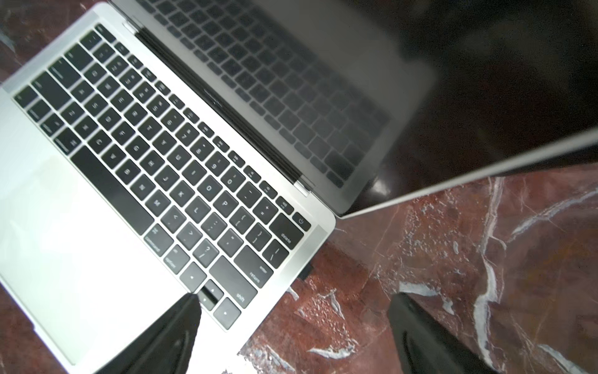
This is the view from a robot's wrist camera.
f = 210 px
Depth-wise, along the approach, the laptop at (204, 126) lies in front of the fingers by 0.126 metres.
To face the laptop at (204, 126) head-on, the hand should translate 0.082 metres left and 0.047 metres up.
